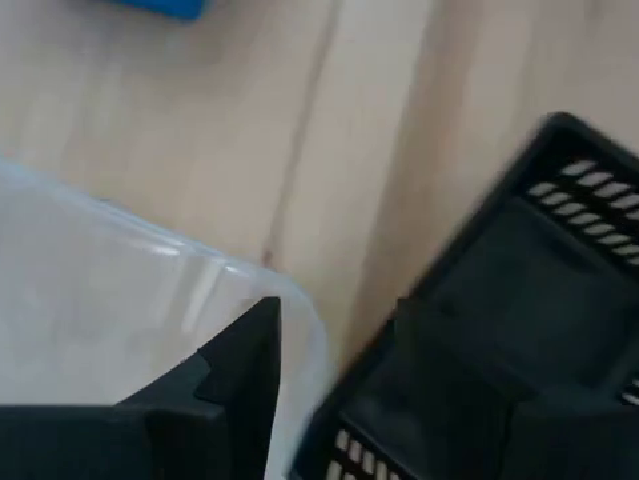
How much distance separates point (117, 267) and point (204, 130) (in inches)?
3.17

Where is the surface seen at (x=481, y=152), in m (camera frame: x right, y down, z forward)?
(0.075, -0.041, 0.206)

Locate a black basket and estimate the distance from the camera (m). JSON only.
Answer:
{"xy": [558, 307], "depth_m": 0.200}

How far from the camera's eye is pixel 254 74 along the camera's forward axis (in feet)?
0.695

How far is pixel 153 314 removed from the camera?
207 mm

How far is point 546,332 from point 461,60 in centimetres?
13.2

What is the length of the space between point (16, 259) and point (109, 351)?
0.069 m

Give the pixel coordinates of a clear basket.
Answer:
[27, 294]

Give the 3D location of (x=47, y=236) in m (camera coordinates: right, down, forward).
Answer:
(-0.139, -0.002, 0.211)

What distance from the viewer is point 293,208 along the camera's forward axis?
20.7cm

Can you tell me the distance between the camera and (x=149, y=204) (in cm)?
21.0

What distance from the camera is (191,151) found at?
21.1 centimetres

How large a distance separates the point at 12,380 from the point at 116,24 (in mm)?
189

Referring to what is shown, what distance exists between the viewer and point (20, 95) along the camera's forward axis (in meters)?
0.216

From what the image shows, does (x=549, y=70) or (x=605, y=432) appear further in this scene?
(x=549, y=70)

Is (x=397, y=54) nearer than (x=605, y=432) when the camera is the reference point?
No

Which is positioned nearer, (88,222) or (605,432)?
(605,432)

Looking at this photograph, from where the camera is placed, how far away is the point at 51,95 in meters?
0.215

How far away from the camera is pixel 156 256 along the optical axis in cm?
20.8
